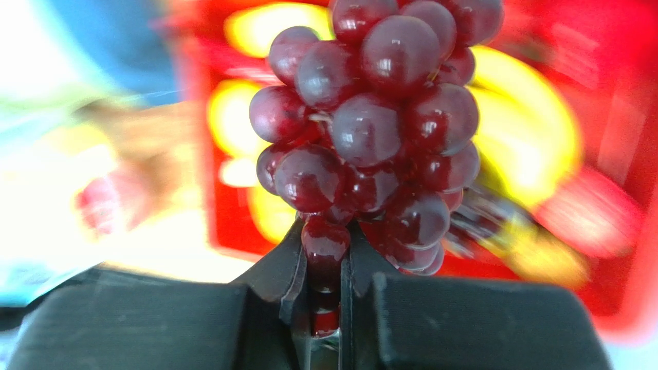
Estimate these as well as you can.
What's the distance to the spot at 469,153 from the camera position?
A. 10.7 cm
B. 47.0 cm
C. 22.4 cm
A. 10.7 cm
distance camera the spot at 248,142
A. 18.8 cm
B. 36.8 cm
B. 36.8 cm
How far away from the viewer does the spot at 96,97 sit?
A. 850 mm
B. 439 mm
B. 439 mm
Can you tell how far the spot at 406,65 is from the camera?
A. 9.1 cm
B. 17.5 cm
A. 9.1 cm
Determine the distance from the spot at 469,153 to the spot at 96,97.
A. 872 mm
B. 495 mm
B. 495 mm
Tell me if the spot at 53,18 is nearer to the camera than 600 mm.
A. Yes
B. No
A. Yes
